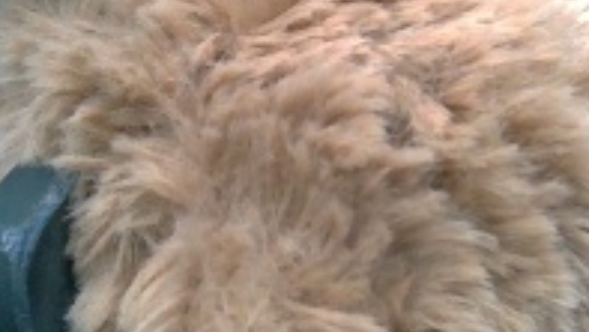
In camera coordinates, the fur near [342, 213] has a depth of 7 cm.
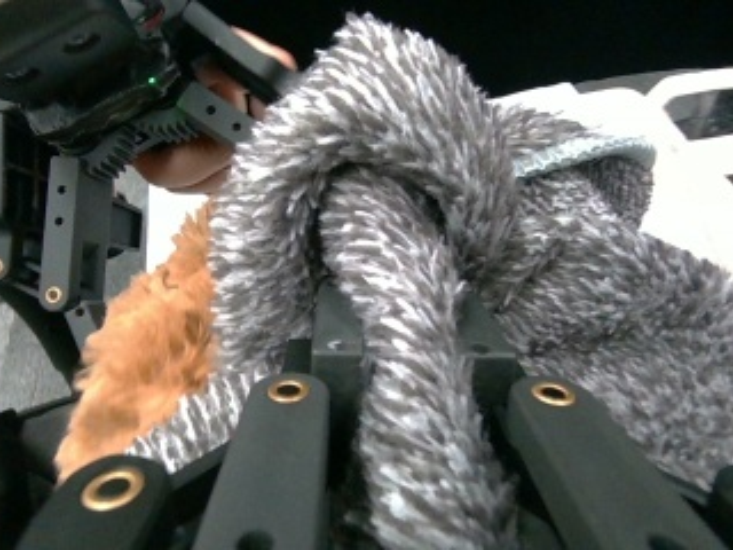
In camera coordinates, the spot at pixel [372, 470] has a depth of 7 cm.
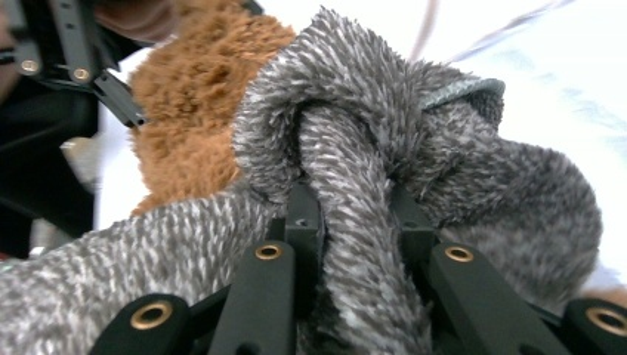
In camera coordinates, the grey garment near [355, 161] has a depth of 9 cm.
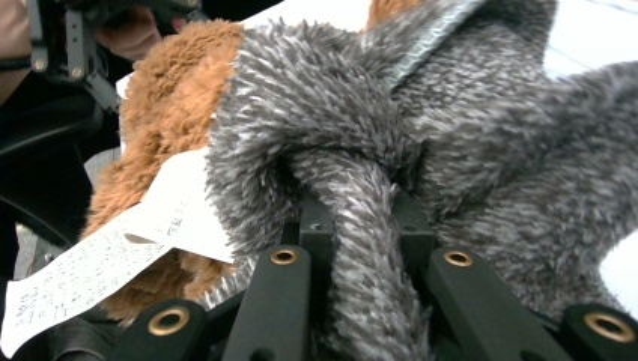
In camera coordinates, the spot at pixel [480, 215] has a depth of 10 cm.
